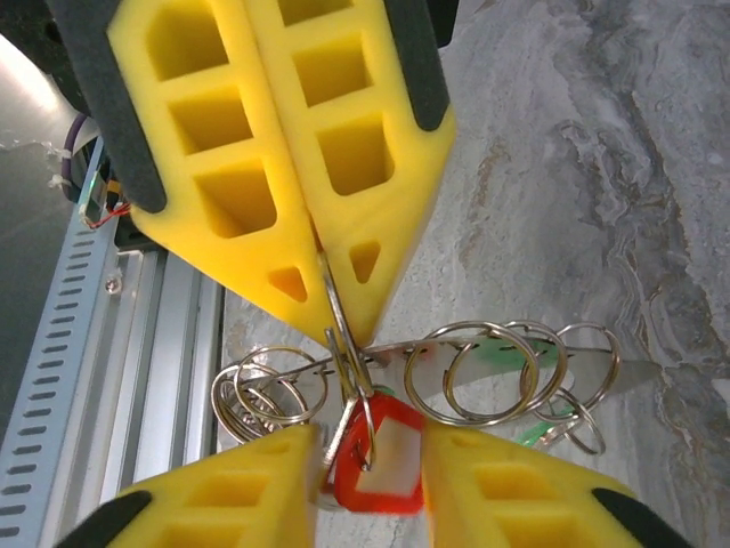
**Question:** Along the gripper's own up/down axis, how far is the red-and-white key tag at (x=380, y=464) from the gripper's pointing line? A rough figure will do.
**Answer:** Approximately 4mm down.

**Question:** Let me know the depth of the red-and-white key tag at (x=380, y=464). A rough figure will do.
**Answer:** I'd estimate 93mm.

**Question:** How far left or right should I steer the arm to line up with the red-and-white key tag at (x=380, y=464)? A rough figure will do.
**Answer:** Just about 2mm to the right.

